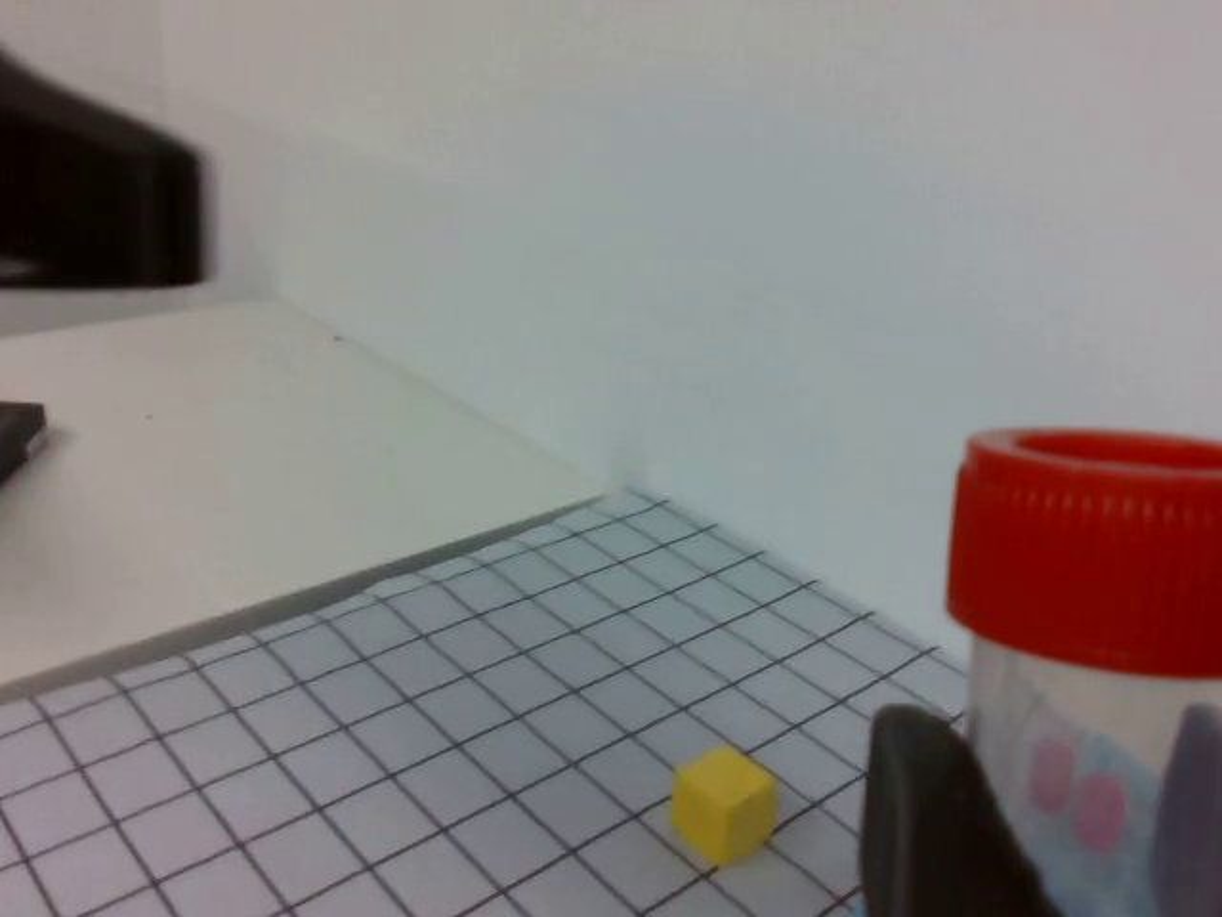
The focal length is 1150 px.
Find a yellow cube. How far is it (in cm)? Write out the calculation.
Location: (724, 805)
Edge pixels: (679, 835), (773, 772)
Span in the image = sqrt((773 - 679)^2 + (835 - 772)^2) = 113 px
True span ≈ 5.3 cm
Depth = focal length * true span / span in the image = 1150 * 5.3 / 113 = 53.9 cm
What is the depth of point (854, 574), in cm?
73.8
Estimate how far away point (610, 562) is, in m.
0.774
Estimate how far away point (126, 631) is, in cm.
67.2
